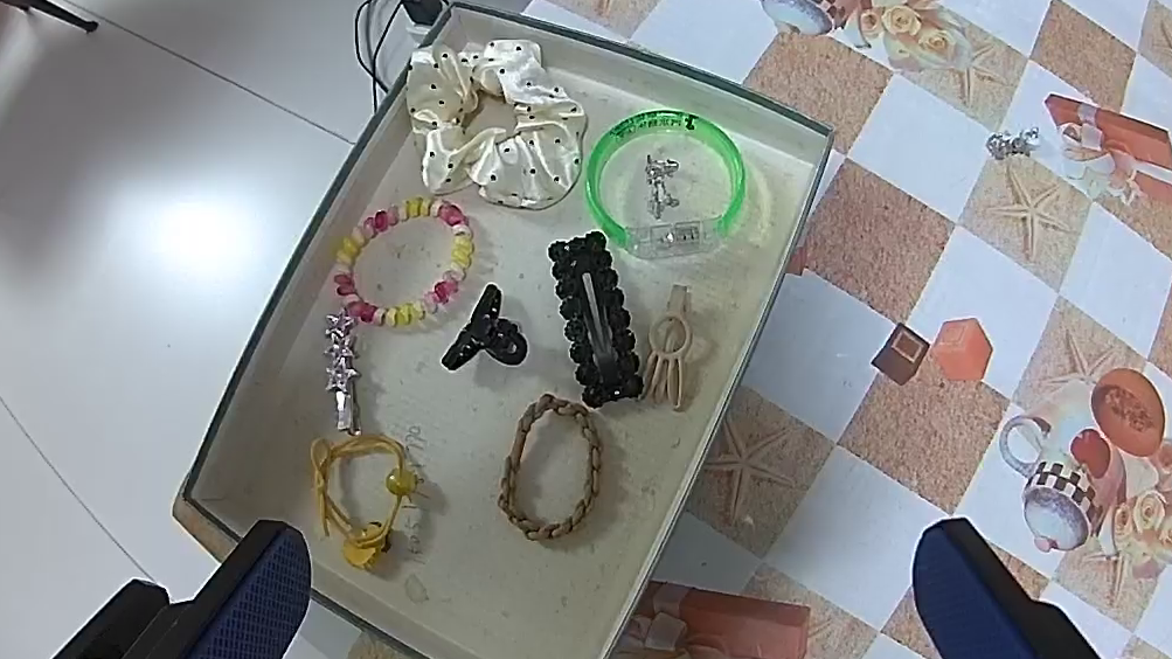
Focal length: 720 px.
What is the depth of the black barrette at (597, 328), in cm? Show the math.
True size ≈ 7.9 cm
Edges: (577, 237), (614, 399)
Apparent size = √((614 − 577)² + (399 − 237)²) = 166 px
Distance from the camera = focal length × true size / apparent size = 720 × 7.9 / 166 = 34.3 cm
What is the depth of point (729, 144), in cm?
33.6
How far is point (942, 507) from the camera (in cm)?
30.2
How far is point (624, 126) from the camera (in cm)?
34.6
